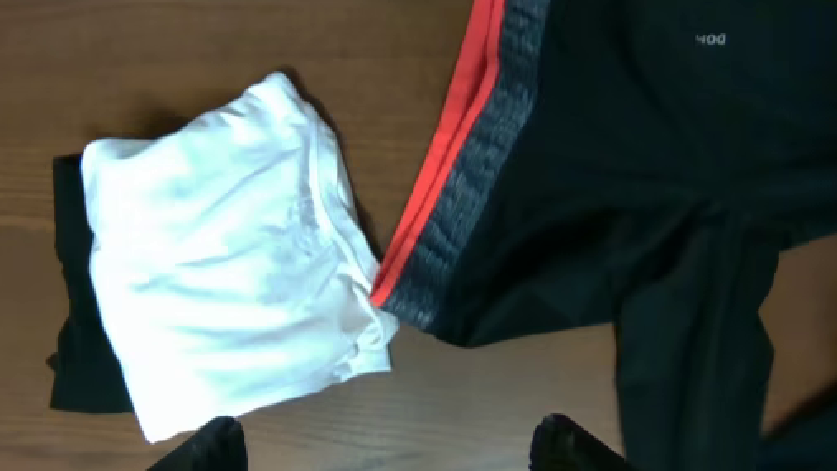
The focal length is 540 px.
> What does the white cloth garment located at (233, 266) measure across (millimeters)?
188 millimeters.
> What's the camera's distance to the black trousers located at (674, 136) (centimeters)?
42.2 centimeters.
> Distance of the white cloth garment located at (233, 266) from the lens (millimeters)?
377 millimeters.
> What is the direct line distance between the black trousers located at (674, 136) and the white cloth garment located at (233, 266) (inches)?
13.9 inches.
